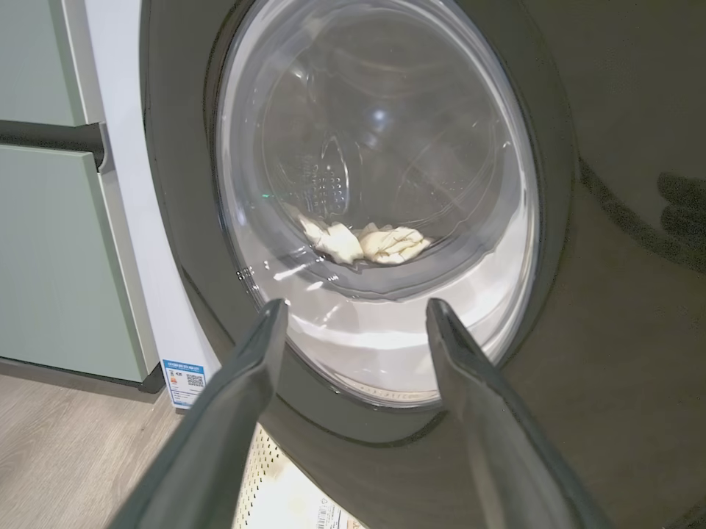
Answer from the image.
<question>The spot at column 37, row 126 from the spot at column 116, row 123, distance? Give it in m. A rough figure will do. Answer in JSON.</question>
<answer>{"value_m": 0.09}</answer>
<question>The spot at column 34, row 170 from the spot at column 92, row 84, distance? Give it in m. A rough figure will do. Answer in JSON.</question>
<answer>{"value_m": 0.14}</answer>
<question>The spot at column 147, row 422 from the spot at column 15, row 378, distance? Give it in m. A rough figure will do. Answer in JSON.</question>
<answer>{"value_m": 0.32}</answer>
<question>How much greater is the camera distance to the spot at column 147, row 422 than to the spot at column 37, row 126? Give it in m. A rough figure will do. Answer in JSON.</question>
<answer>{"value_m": 0.26}</answer>
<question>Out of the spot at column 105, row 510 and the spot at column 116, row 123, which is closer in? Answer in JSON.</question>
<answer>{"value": "spot at column 116, row 123"}</answer>
